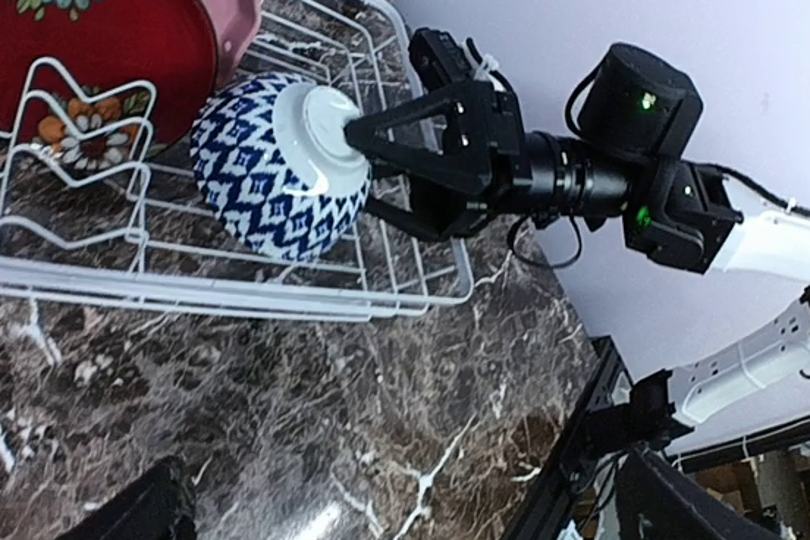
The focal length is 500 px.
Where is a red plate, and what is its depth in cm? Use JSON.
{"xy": [100, 9], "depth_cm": 24.0}
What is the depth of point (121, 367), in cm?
27.7
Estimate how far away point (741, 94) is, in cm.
56.4
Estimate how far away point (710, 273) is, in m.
0.657
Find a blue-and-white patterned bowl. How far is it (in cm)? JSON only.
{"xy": [282, 178], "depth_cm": 25.2}
